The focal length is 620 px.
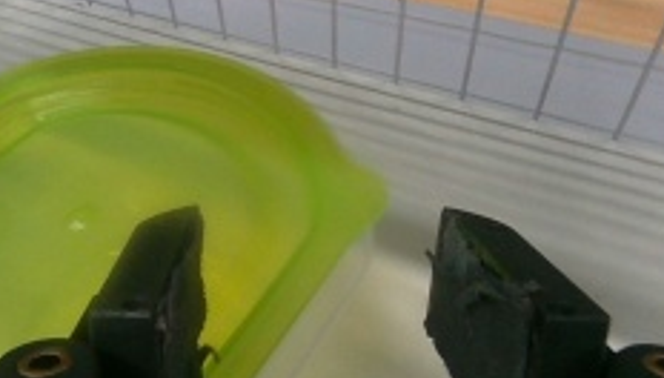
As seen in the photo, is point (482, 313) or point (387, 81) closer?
point (482, 313)

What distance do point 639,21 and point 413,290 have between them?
0.225 meters

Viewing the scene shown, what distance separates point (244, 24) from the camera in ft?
0.926

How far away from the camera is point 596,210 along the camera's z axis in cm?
19.8

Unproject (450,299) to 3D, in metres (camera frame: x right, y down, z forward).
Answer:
(0.018, 0.017, 0.099)

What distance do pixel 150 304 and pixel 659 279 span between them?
0.156m

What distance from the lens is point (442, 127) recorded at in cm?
22.4

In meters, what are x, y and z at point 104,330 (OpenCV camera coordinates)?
(-0.027, 0.017, 0.069)

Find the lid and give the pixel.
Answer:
(67, 233)

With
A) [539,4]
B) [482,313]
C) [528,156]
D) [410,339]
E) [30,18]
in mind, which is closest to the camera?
[482,313]

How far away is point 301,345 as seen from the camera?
0.547 feet

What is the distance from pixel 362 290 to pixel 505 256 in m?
0.093

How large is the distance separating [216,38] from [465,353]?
205mm

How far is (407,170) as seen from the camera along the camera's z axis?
21.0 centimetres

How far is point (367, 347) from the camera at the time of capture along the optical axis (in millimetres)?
166

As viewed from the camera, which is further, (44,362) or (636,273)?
(636,273)

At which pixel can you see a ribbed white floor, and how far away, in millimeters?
[622, 219], 195 millimeters

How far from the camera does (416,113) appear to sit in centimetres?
23.0

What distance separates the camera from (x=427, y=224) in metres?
0.194
